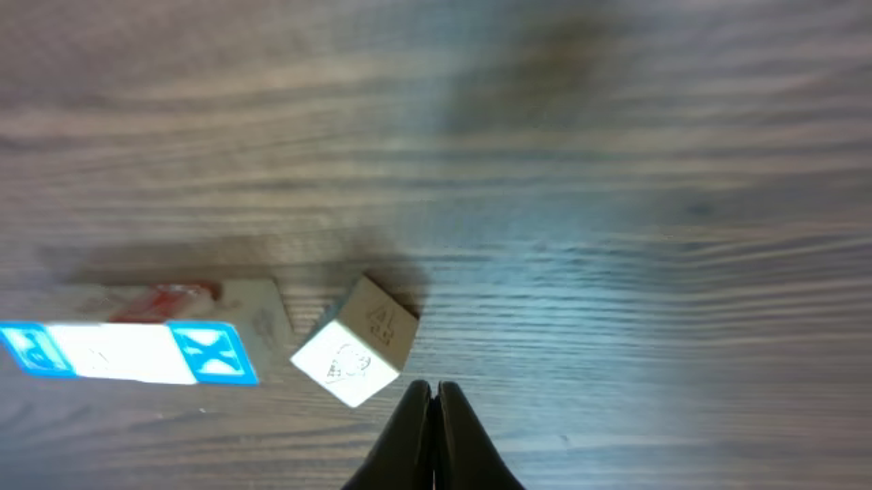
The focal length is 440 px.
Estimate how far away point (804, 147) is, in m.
0.12
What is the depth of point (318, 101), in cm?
14.2
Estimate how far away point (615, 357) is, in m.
0.17
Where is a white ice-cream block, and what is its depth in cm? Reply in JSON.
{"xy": [352, 355], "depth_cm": 15.0}
